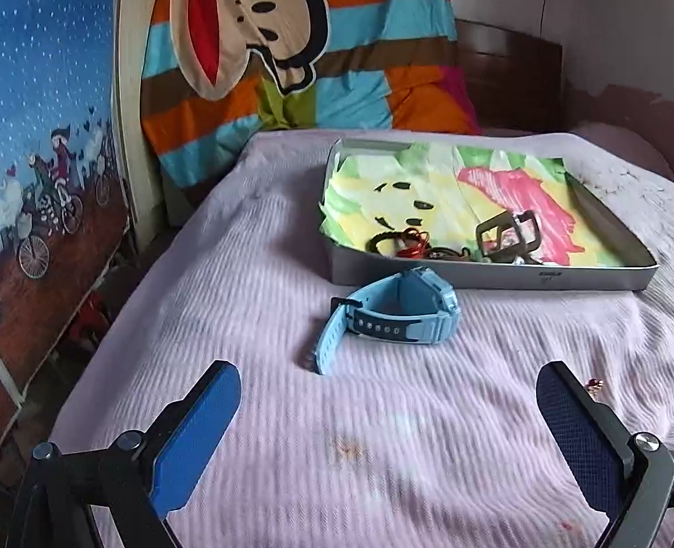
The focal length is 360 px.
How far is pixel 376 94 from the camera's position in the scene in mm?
1172

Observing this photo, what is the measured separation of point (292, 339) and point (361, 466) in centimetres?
8.6

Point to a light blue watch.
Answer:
(392, 314)

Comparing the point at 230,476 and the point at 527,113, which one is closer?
the point at 230,476

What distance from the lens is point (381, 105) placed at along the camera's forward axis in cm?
116.2

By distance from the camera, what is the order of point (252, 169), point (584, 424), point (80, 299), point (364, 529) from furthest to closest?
point (80, 299) > point (252, 169) > point (364, 529) > point (584, 424)

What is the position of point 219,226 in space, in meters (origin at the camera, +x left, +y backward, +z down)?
(0.138, -0.401, -0.054)

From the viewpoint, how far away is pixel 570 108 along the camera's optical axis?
1.395 m

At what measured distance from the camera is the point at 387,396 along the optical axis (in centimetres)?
18.2

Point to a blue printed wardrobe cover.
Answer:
(4, 161)

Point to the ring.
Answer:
[595, 383]

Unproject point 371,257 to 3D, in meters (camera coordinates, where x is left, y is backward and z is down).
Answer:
(-0.024, -0.251, -0.012)

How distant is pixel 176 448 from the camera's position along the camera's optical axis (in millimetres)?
73

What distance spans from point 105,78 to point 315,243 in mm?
944

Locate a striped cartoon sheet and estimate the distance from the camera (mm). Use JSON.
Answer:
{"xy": [301, 16], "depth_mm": 1156}

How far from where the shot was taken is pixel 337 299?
225mm

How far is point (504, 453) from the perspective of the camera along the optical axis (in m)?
0.154

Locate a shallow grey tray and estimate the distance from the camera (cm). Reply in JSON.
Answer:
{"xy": [499, 274], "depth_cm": 25.8}

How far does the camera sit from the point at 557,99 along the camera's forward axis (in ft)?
4.688

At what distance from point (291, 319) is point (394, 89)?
1.220 m

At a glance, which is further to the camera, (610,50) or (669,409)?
(610,50)

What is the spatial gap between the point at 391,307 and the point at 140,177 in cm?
124.2
